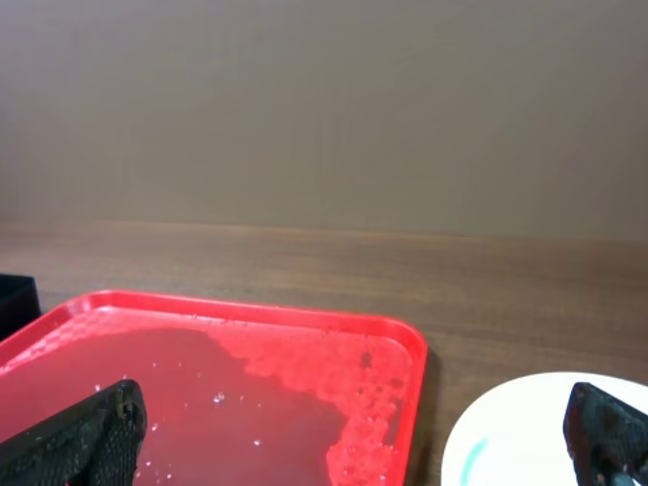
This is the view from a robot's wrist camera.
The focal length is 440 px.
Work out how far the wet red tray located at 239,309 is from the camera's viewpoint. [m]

0.463 m

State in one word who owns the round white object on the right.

Unknown

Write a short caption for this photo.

Wet tray beside a plate

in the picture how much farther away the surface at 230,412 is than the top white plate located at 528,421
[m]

0.055 m

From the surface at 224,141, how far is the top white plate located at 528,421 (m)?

0.548 m

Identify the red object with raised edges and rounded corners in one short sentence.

It is a tray.

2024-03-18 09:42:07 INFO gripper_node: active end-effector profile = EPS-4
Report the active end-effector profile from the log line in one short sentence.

The active end-effector profile is EPS-4.

